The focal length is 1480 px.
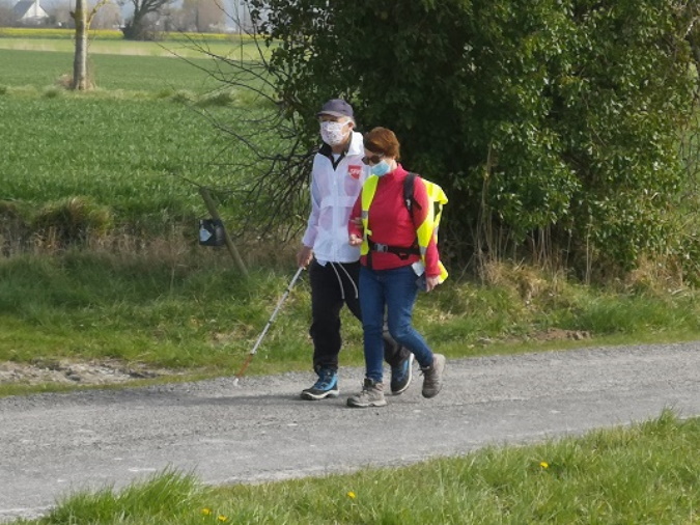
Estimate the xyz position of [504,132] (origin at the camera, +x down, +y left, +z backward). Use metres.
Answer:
(-1.17, -1.38, -13.22)

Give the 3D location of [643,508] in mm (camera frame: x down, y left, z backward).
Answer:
(1171, -1395, -7020)

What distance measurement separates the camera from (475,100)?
13391mm

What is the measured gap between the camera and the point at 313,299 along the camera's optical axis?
987cm

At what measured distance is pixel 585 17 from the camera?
13898mm

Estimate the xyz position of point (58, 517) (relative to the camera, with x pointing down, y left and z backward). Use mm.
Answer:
(1108, 1268, -6426)

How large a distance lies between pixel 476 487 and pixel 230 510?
4.34 ft

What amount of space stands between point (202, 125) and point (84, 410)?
1013 inches

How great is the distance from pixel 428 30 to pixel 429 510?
7323 mm

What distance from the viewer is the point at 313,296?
985cm

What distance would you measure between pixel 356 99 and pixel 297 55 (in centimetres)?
85

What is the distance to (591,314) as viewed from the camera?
508 inches

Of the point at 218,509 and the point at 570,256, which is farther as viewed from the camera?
the point at 570,256

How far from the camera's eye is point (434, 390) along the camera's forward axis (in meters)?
9.57

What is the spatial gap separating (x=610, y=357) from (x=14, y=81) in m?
54.9

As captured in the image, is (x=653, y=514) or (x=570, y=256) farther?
(x=570, y=256)

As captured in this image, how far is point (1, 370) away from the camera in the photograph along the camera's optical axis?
11.1 meters

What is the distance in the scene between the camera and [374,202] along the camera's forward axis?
9.35 meters

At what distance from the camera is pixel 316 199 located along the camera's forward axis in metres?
9.80

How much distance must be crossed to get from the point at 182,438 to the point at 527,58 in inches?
241

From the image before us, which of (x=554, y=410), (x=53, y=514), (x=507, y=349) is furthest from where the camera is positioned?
(x=507, y=349)

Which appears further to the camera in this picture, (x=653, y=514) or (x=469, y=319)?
(x=469, y=319)

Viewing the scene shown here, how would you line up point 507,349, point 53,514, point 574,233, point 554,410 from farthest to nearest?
point 574,233 → point 507,349 → point 554,410 → point 53,514
